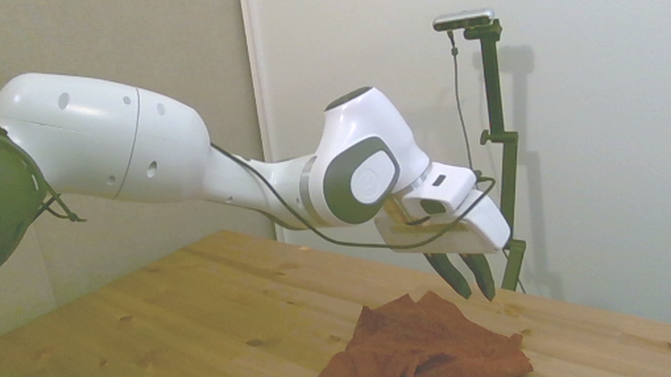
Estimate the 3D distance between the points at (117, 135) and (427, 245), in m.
0.446
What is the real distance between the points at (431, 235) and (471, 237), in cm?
6.2
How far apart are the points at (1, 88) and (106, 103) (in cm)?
8.1
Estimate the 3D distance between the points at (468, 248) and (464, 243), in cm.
0.9
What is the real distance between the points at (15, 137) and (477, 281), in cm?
57.6
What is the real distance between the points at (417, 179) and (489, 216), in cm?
9.5
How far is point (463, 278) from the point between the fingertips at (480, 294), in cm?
3.1
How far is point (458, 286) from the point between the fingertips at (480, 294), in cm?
3.2
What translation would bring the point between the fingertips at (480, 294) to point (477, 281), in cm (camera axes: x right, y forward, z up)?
-1.6, -3.5, 2.6
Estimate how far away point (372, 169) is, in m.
0.578
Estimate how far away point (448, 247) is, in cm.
67.7
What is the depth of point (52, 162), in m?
0.419
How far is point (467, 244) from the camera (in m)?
0.648
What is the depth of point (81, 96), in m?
0.430
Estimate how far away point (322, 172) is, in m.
0.572
